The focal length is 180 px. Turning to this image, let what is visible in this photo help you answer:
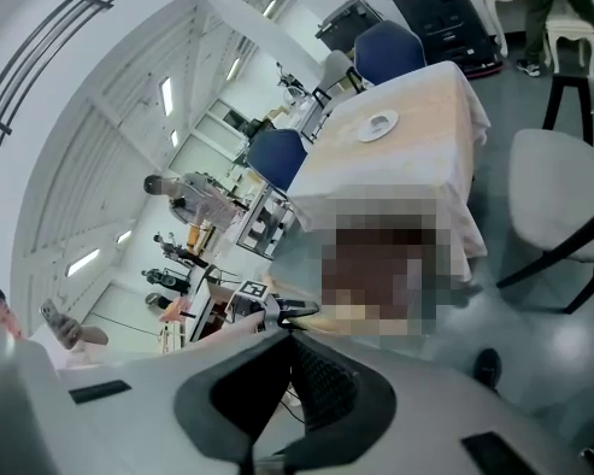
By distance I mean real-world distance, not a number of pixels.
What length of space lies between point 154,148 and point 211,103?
2.602 metres

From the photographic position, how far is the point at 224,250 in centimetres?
410.2

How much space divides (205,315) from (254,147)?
1563mm

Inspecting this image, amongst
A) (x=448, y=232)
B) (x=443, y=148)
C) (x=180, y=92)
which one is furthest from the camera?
(x=180, y=92)

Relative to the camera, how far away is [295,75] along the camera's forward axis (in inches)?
67.17

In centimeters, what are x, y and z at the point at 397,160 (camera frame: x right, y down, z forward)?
(25.2, -19.3, 40.9)

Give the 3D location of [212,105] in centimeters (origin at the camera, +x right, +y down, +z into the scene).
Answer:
(-268.6, -429.3, 482.1)

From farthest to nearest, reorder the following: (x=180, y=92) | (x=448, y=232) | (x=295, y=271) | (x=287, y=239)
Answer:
(x=180, y=92) → (x=287, y=239) → (x=295, y=271) → (x=448, y=232)

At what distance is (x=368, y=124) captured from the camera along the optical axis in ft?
1.792

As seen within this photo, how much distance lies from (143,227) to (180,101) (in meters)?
3.512

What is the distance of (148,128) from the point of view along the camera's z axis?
2755 mm

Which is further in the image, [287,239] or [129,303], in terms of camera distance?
[129,303]

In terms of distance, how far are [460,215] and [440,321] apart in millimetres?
589

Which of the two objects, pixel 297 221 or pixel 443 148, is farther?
pixel 297 221

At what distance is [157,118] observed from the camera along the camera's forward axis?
2.821m

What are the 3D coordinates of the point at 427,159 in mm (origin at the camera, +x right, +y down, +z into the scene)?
(291, -175, 342)

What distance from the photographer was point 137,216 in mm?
4187

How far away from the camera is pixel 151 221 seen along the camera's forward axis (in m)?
4.390

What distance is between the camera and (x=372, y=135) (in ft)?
1.690

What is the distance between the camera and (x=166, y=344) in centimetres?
287.0

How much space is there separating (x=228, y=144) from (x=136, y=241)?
13.590 feet

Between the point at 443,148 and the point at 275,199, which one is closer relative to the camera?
the point at 443,148

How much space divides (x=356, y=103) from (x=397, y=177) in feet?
1.950
